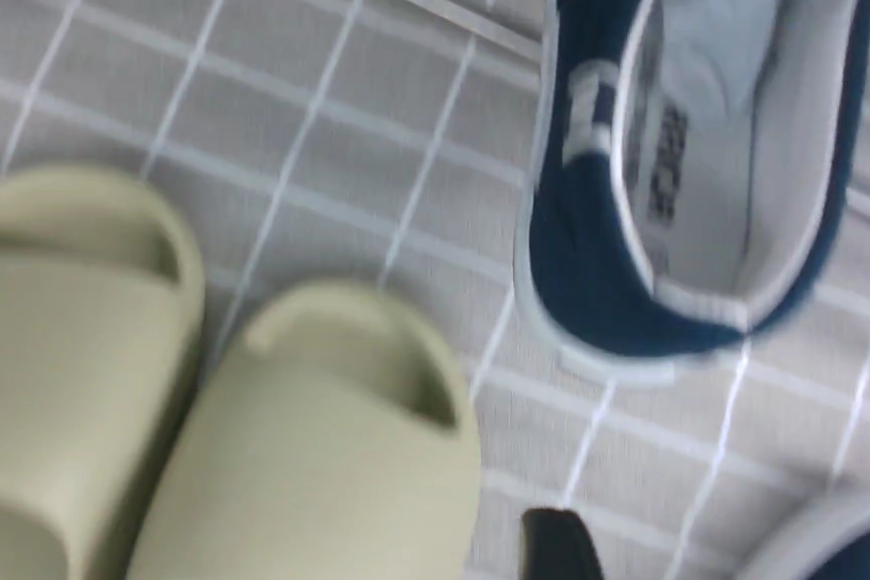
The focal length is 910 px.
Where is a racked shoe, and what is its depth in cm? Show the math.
Pixel: (692, 178)
Opposite edges: (535, 158), (845, 195)
Apparent size = sqrt((845 - 535)**2 + (195 - 158)**2) = 312 px
Actual size ~ 7.5 cm
Distance from the camera = focal length * actual size / apparent size = 910 * 7.5 / 312 = 21.9 cm
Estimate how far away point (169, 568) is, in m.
0.261
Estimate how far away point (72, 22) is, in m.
0.355
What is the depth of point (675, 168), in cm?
24.0
